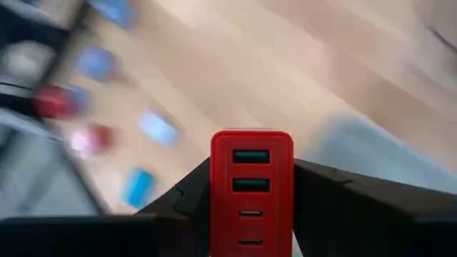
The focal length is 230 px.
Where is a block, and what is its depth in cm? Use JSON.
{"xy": [141, 181], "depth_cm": 41.7}
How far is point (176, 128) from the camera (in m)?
0.41
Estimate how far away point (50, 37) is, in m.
0.51
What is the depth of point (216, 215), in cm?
7.7
